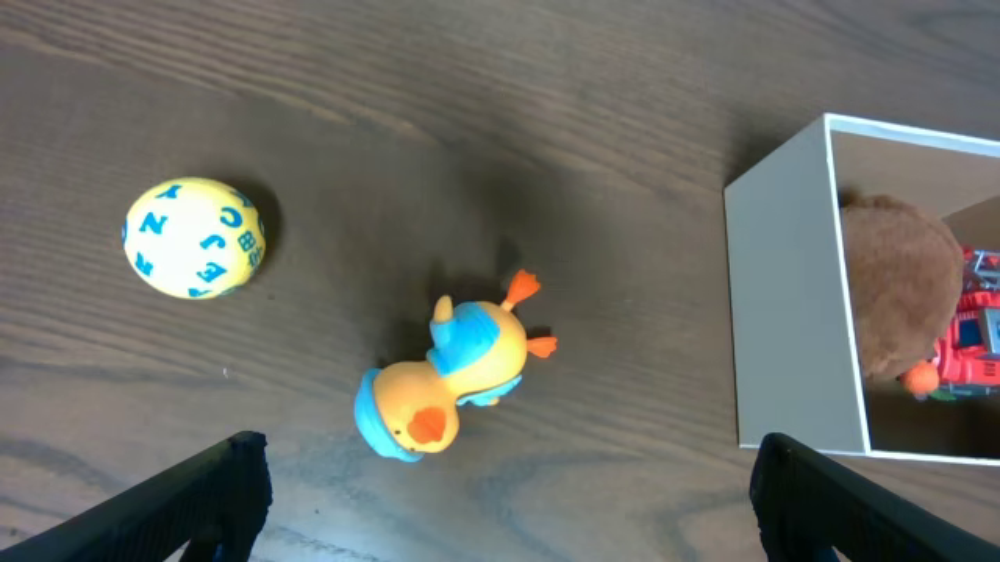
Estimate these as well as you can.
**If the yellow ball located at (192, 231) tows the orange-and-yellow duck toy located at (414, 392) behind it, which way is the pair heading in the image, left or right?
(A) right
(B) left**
(B)

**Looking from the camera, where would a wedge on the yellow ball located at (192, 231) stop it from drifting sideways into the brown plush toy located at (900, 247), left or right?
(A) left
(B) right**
(B)

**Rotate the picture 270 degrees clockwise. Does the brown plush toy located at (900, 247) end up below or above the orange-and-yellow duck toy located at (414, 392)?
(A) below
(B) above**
(B)

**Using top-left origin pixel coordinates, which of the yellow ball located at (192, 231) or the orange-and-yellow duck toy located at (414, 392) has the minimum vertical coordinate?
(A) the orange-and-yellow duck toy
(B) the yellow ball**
(B)

